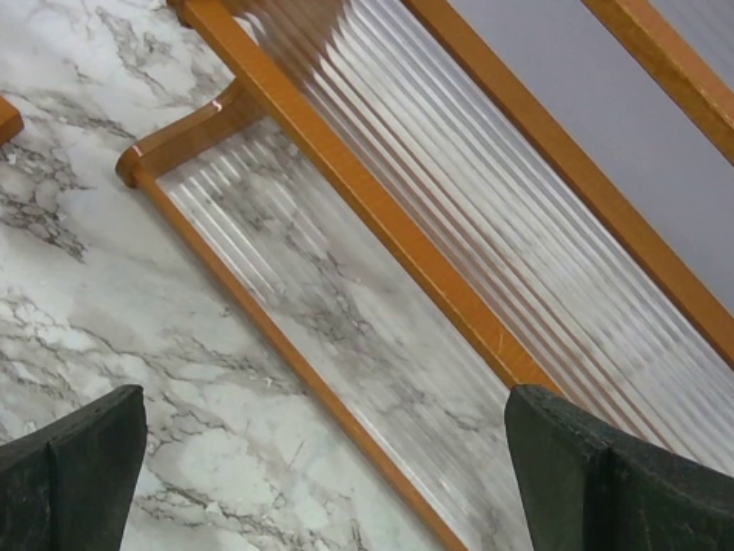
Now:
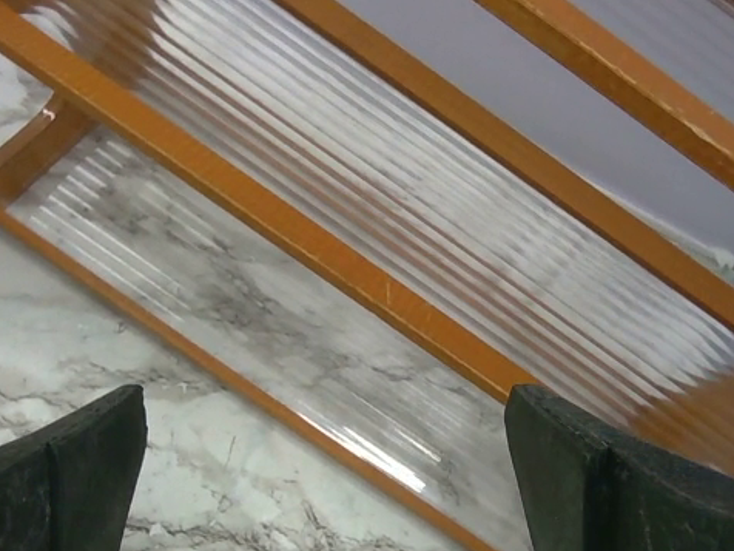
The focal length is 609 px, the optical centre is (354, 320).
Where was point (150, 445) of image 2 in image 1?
[225, 429]
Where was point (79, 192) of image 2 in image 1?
[218, 181]
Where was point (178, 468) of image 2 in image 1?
[246, 456]
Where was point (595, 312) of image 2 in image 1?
[671, 414]
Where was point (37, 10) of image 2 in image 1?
[246, 15]
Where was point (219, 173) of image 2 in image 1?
[371, 196]
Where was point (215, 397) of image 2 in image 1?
[295, 399]
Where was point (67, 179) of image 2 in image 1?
[210, 167]
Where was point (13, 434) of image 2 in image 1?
[109, 385]
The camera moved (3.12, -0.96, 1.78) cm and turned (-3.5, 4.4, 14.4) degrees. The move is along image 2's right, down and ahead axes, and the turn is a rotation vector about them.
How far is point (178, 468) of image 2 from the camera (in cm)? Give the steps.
Match in image 1: (246, 456)
Lens distortion: small
Without the rotation = (246, 456) rotated by (3.5, -4.4, -14.4) degrees = (232, 448)
Parallax in x = 232 - 178 = 54 px
Pixels from centre = 232 - 354 = -122 px
Depth = (focal length * move right - pixels from centre * move ahead) / parallax = (609 * 3.12 - (-122) * 1.78) / 54 = (1900.08 - (-217.16)) / 54 = 2117.24 / 54 = 39.2 cm
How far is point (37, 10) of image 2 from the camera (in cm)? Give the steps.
Match in image 1: (246, 15)
Lens distortion: small
Without the rotation = (246, 15) rotated by (3.5, -4.4, -14.4) degrees = (111, 5)
Parallax in x = 111 - 37 = 74 px
Pixels from centre = 111 - 354 = -243 px
Depth = (focal length * move right - pixels from centre * move ahead) / parallax = (609 * 3.12 - (-243) * 1.78) / 74 = (1900.08 - (-432.54)) / 74 = 2332.62 / 74 = 31.5 cm
